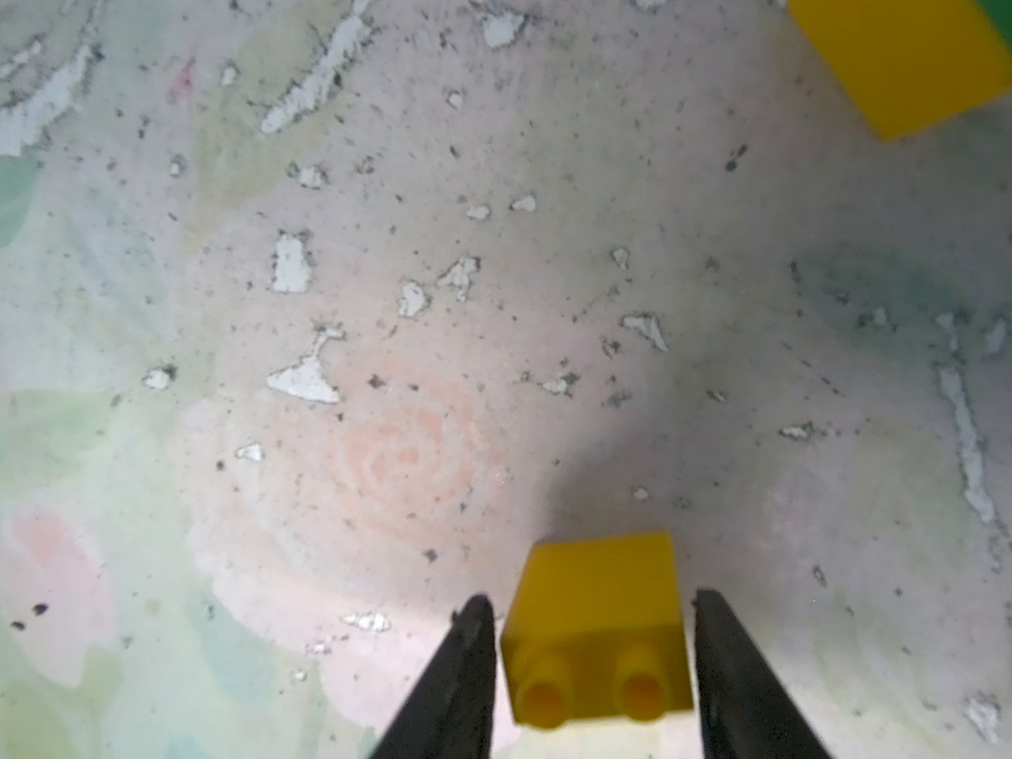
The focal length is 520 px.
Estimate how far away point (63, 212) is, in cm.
11.8
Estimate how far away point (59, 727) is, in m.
0.134
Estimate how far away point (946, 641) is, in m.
0.110
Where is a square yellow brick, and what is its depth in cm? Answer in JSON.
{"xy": [593, 631], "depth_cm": 8.2}
